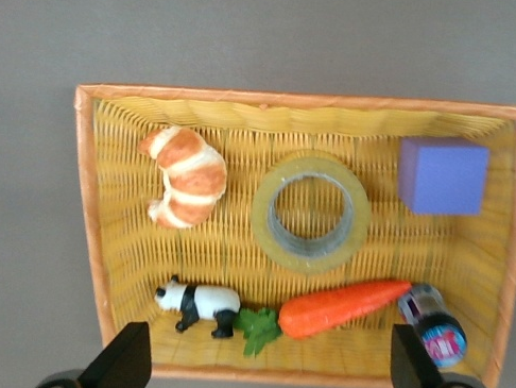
**Would lining up on the toy panda mean heading right? (Y/N)**
N

**Shift needed to aim at the orange-and-white striped croissant toy, excluding any forward motion? Answer in inches. Round it.**
Roughly 3 inches to the left and 3 inches up.

**Work out how the tool tip must move in its own frame to touch the purple cube. Answer in inches. Round it.**
Head 5 inches to the right, 2 inches up and 8 inches forward.

**Along the approach direction, how far must the gripper still advance to reach the tape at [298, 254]? Answer in inches. Round it.**
About 9 inches along the axis.

